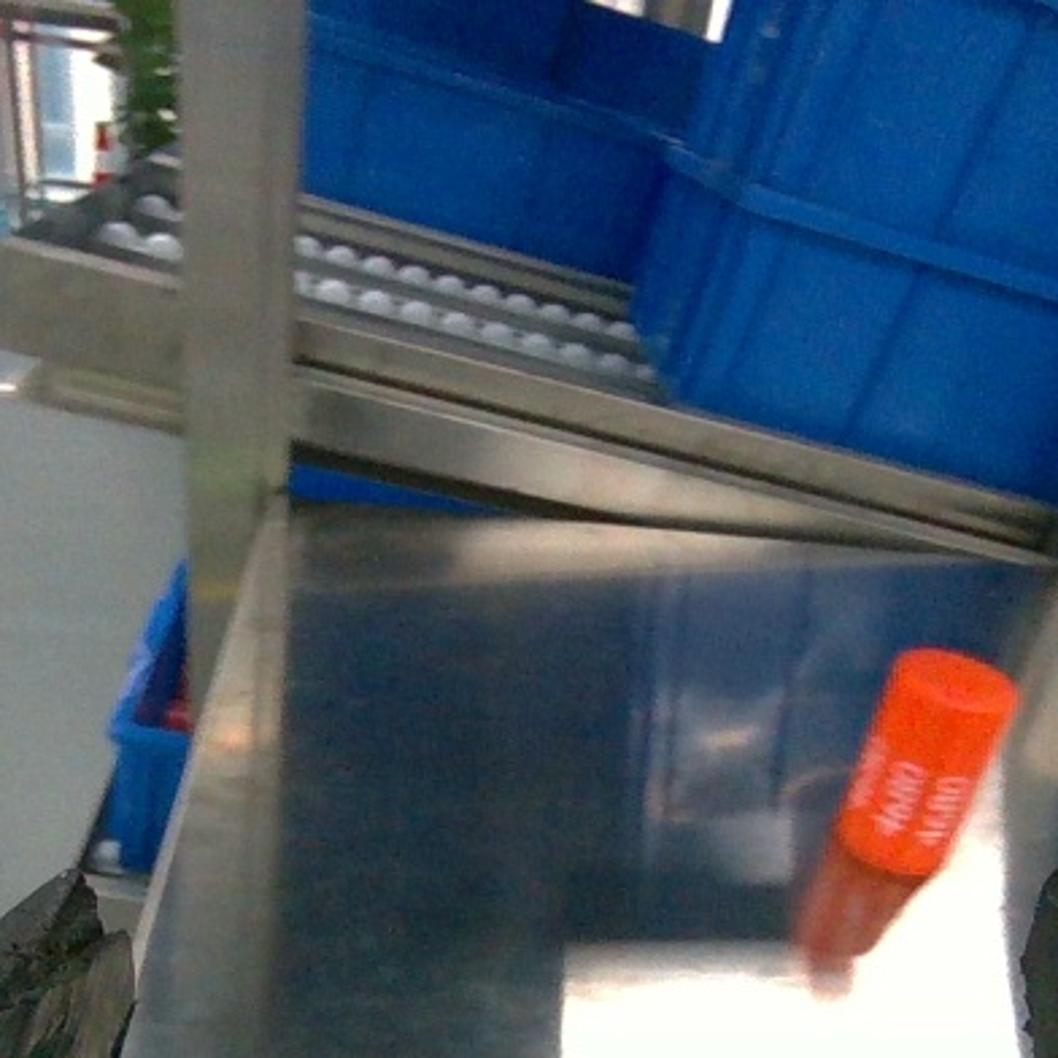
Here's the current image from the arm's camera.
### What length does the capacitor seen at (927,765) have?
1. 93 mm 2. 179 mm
1.

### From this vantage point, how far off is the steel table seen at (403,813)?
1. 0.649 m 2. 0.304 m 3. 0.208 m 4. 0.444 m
4.

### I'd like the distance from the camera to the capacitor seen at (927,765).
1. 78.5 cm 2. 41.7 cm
2.

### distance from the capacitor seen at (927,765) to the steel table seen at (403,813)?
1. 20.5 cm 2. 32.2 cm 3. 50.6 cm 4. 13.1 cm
1.

